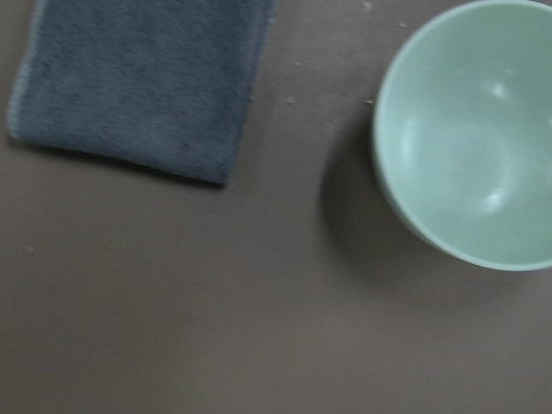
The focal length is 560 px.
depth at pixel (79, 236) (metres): 0.304
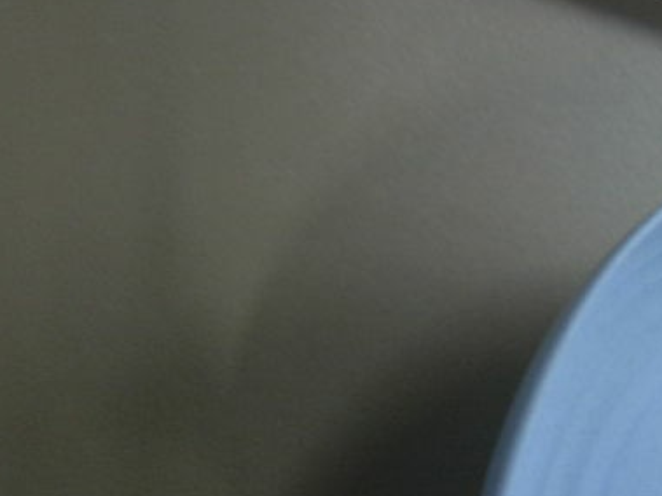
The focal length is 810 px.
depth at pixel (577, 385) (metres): 0.166
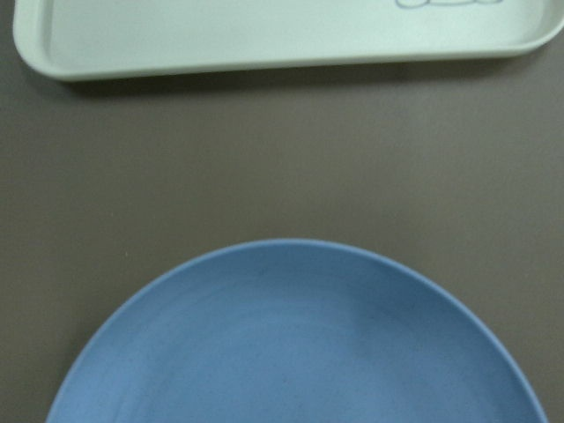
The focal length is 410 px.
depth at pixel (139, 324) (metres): 0.194
